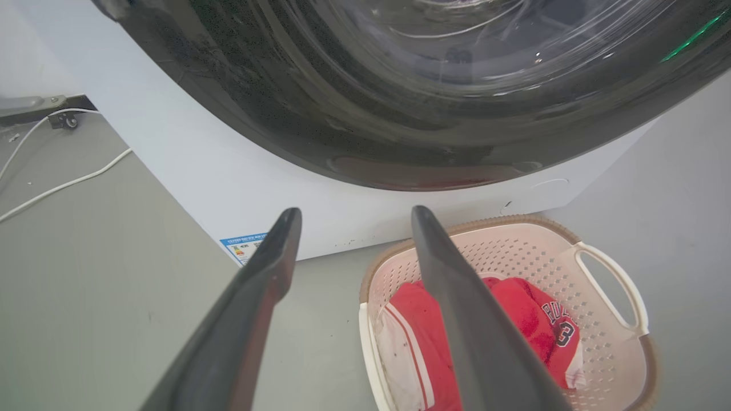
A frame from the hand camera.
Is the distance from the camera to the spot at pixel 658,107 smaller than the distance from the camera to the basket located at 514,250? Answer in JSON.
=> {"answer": true}
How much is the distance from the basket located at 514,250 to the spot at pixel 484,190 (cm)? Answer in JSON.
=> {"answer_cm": 10.5}
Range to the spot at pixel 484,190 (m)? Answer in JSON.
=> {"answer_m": 0.417}
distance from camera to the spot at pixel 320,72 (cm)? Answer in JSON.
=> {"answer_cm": 19.2}
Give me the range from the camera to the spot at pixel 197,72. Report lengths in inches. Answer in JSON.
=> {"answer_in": 6.4}
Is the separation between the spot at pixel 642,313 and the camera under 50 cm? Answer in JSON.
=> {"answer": true}
